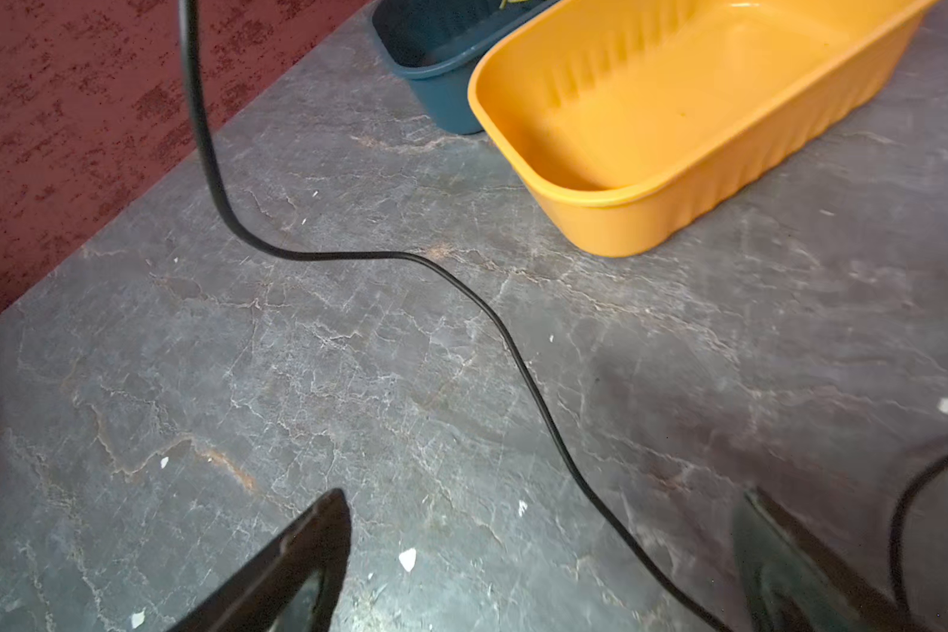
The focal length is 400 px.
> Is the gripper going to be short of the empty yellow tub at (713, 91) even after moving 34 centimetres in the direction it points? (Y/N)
N.
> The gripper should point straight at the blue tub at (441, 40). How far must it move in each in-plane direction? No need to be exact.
Left by 9 centimetres and up by 11 centimetres.
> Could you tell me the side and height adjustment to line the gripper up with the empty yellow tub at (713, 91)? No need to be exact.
Right by 13 centimetres and up by 7 centimetres.
